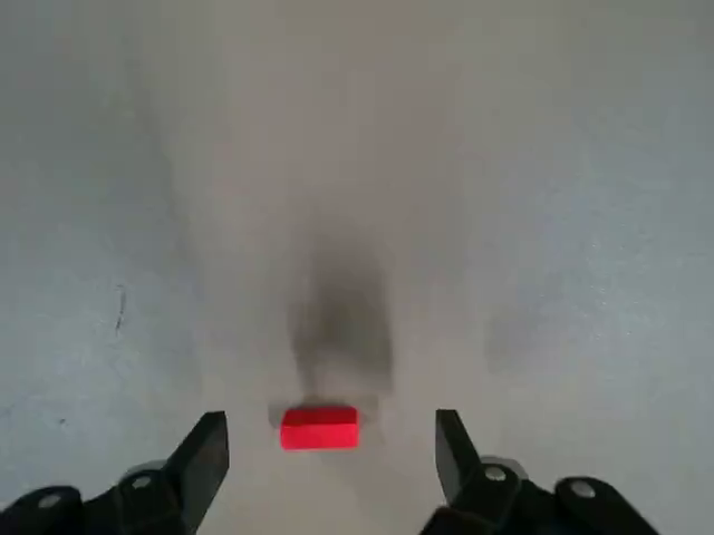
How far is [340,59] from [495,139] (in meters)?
0.063

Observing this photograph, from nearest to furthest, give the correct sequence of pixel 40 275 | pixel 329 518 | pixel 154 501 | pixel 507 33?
pixel 154 501, pixel 507 33, pixel 40 275, pixel 329 518

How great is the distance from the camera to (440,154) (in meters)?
0.159

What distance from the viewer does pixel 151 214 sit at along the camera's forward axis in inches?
6.57

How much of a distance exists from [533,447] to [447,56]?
0.161m

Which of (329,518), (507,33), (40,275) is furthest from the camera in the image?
(329,518)

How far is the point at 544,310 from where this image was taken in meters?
0.171

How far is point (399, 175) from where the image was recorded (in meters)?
0.161

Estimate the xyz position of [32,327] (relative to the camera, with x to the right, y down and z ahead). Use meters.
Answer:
(-0.136, 0.024, 0.178)

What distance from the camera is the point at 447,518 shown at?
0.079 metres

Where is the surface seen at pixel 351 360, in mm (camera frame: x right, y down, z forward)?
(-3, 37, 178)

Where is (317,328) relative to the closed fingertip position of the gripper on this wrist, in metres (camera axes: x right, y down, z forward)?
(-0.008, -0.031, 0.020)

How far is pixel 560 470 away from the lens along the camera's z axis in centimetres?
18.6

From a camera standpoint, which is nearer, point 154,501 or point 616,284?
point 154,501

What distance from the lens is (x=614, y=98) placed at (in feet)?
0.501

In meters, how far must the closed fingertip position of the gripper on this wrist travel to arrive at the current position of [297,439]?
0.029

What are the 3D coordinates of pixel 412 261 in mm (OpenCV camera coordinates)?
(21, -3, 168)

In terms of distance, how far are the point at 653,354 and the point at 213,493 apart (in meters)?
0.172

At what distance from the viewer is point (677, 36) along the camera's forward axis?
5.81 inches

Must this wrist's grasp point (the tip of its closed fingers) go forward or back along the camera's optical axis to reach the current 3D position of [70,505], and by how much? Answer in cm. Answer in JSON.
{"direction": "back", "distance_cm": 5.9}

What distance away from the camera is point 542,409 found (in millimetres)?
180

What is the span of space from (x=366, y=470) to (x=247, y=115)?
155 millimetres

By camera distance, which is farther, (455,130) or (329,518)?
(329,518)

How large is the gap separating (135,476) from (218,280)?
0.276 feet

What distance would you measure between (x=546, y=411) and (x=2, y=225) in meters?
0.233

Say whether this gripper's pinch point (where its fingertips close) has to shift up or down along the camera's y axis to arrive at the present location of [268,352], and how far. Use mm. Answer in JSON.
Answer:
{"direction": "up", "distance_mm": 20}

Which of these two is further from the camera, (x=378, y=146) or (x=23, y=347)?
(x=23, y=347)
